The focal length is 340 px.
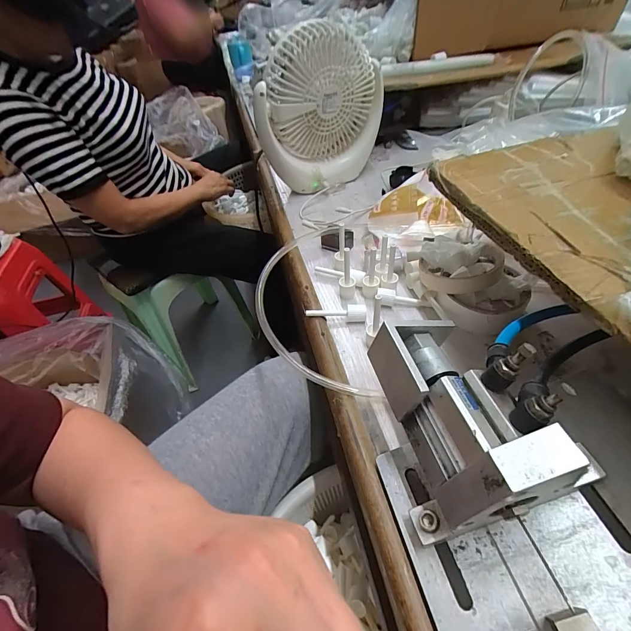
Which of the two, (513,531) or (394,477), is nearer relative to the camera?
(513,531)

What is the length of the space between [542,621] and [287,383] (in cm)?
28.1

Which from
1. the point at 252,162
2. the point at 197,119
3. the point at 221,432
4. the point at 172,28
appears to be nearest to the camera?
the point at 221,432

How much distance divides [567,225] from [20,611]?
0.405 m

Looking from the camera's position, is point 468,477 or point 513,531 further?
point 513,531

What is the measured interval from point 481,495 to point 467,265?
9.88 inches

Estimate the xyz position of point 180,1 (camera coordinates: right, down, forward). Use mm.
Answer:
(-689, -1602, 1733)

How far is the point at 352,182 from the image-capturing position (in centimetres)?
59.0

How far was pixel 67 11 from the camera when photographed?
0.472 m

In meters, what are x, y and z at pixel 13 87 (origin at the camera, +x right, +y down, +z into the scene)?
(-0.495, -0.374, 0.556)

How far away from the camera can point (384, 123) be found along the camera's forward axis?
29.43 inches

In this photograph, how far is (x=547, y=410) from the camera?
0.555 ft

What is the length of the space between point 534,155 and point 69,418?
1.488 feet

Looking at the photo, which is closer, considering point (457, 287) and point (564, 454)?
point (564, 454)

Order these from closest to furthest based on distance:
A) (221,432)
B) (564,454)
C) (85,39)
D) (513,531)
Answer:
(564,454)
(513,531)
(221,432)
(85,39)

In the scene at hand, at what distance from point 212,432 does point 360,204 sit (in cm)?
39.8

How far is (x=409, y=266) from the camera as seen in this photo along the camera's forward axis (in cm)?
40.9

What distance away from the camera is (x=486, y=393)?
193mm

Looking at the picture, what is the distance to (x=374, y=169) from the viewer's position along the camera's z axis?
0.620 metres

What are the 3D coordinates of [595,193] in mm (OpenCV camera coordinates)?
(215, -93, 260)

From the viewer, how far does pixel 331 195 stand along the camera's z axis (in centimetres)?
56.6

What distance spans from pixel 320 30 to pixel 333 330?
0.381 m

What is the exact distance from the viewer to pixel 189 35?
1.719 meters
